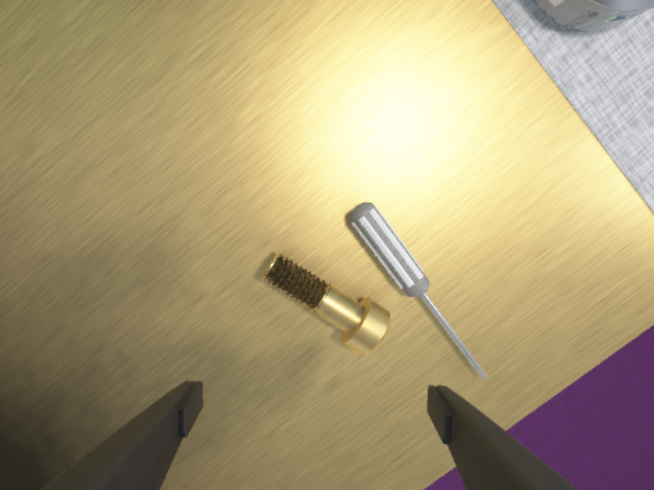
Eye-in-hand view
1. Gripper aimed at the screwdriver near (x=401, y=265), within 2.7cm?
No
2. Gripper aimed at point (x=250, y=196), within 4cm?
No
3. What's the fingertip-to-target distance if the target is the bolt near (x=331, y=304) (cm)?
My estimate: 9.3cm.
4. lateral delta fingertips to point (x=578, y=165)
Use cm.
15.8cm to the right, roughly.
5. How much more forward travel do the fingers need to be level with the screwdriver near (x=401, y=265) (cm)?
I'd say 10.2cm.
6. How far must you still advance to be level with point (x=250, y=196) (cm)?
Estimated 11.3cm.
